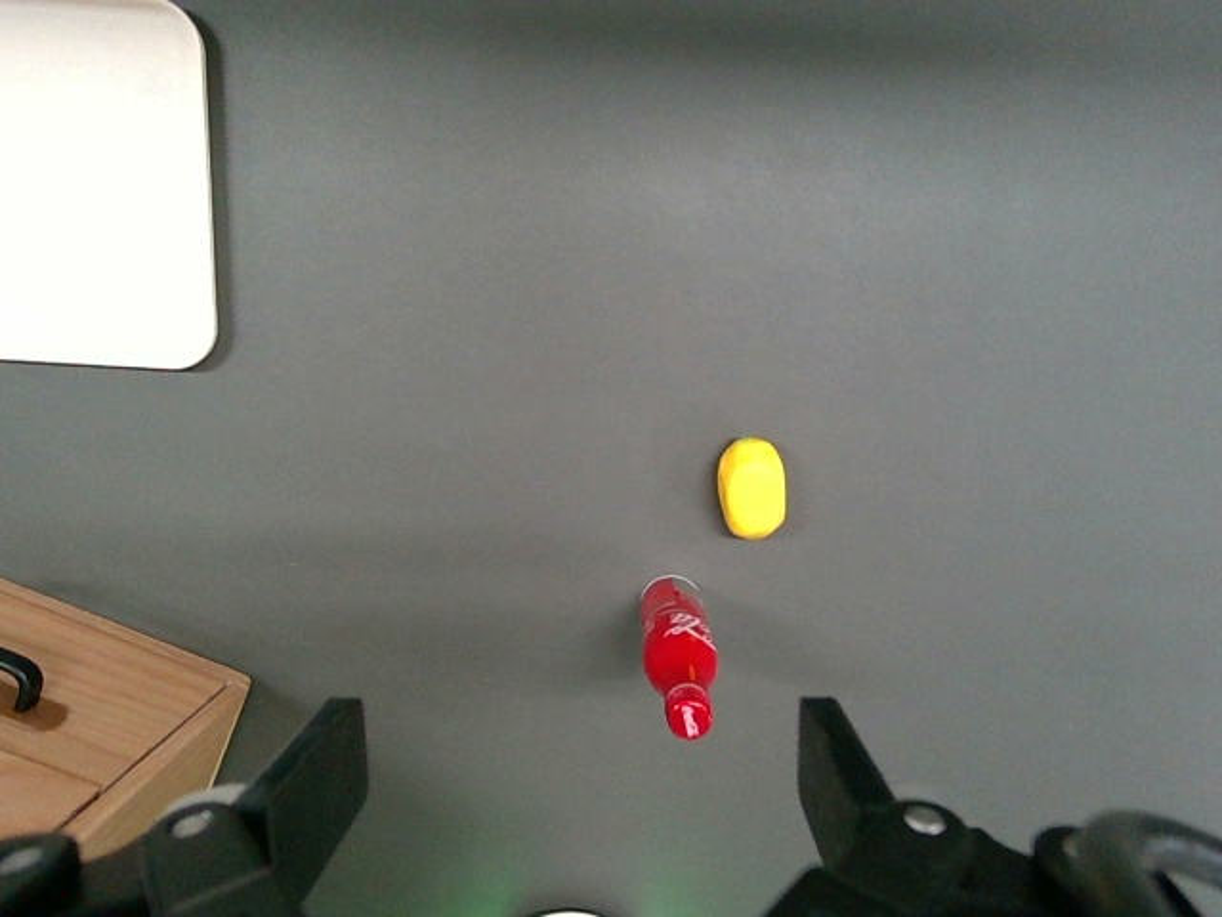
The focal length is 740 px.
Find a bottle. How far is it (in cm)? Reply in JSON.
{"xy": [680, 654], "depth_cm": 49.2}
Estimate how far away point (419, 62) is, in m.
0.541
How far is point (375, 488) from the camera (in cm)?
60.1
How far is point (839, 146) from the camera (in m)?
0.557
